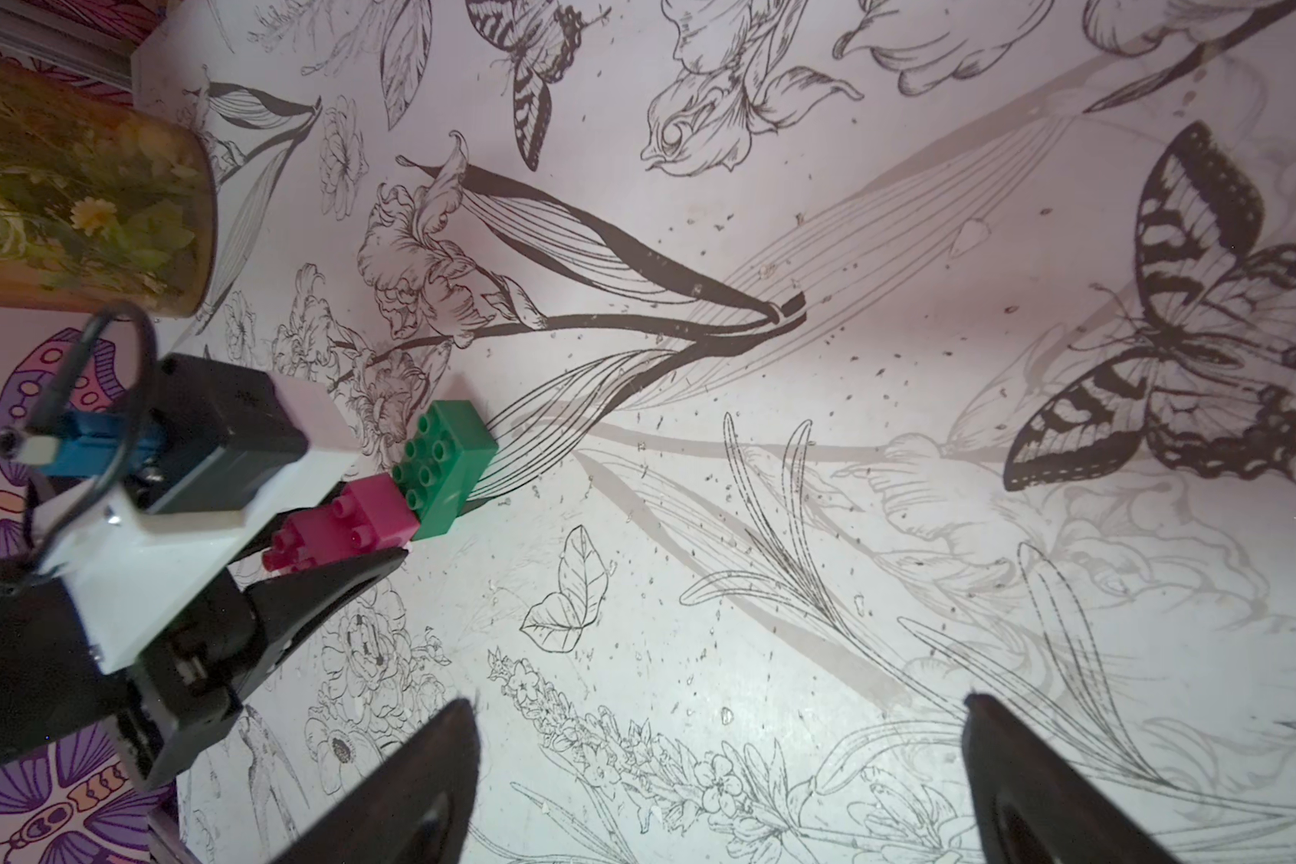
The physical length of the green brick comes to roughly 5.5 cm.
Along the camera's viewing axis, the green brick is 24.0 cm out.
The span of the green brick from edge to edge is 3.6 cm.
